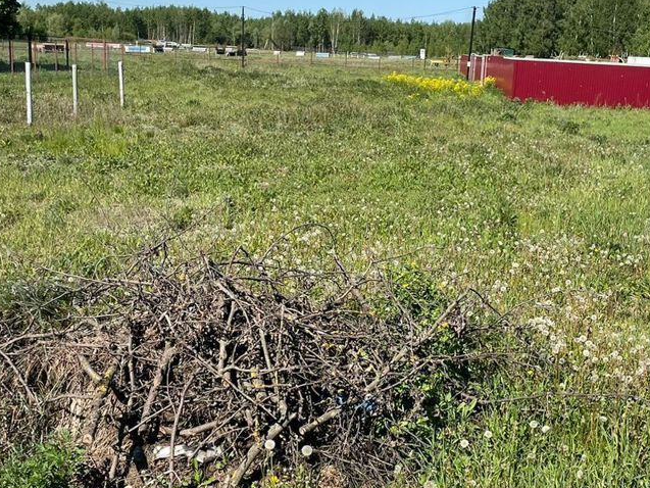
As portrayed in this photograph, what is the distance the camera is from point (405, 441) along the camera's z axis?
3.94 meters

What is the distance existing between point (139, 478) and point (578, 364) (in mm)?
2591

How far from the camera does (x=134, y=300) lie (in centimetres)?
438

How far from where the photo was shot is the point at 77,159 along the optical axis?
40.2 ft

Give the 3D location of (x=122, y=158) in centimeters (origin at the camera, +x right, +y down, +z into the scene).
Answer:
(-285, -120, 1225)

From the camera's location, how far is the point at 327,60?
72.3 metres

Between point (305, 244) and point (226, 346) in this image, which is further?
point (305, 244)

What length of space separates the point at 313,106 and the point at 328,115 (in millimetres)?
2237

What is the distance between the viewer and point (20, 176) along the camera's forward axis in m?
10.8

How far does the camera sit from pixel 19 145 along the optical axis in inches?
523

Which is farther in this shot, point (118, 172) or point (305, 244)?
point (118, 172)

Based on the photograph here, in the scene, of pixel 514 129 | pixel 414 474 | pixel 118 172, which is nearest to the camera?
pixel 414 474

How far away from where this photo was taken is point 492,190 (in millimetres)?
10406

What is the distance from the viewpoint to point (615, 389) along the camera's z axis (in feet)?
14.9

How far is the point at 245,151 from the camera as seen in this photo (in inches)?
518

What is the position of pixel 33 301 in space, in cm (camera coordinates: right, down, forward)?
(-171, 34, 512)

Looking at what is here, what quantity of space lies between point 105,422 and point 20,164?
858cm

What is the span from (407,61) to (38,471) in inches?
3034

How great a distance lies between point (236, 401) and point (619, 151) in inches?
517

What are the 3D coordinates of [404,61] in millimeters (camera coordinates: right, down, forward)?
(7367, -16744, 77865)

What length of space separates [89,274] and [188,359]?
2.34 metres

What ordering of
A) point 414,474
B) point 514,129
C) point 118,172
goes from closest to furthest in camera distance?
1. point 414,474
2. point 118,172
3. point 514,129

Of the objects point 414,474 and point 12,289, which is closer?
point 414,474
